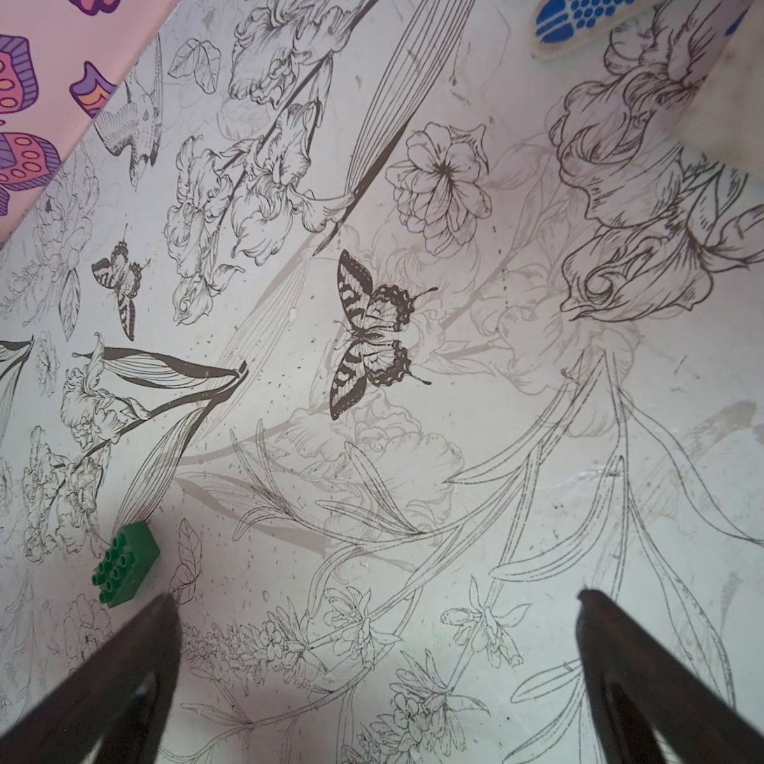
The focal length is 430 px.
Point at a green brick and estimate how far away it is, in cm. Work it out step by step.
Location: (130, 558)
Endpoints: (102, 603), (148, 527)
Apparent size = √((148 − 102)² + (603 − 527)²) = 89 px
Actual size ≈ 6.8 cm
Depth = focal length × actual size / apparent size = 430 × 6.8 / 89 = 32.9 cm
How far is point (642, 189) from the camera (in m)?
0.172
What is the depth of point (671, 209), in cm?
16.7
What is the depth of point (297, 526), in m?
0.270
